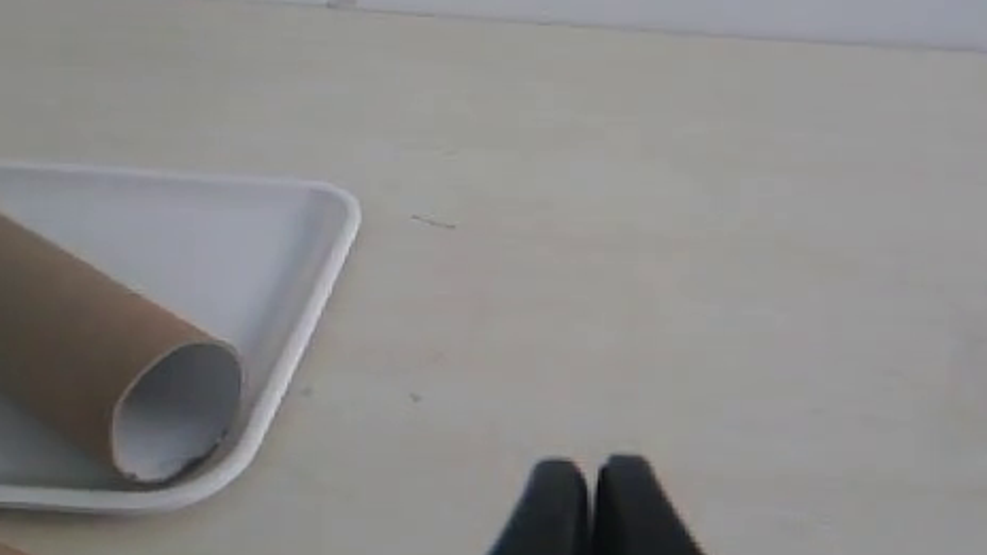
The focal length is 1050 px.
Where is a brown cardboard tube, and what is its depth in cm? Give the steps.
Pixel: (124, 377)
Edges: (16, 400), (94, 268)
Apparent size = √((94 - 16)² + (400 - 268)²) = 153 px
Real size ≈ 5.0 cm
Depth = focal length · real size / apparent size = 1050 · 5.0 / 153 = 34.3 cm
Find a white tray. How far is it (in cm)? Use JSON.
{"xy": [237, 254], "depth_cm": 45.3}
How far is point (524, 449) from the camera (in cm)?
36.4
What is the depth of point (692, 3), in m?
0.654
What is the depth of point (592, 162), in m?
0.528
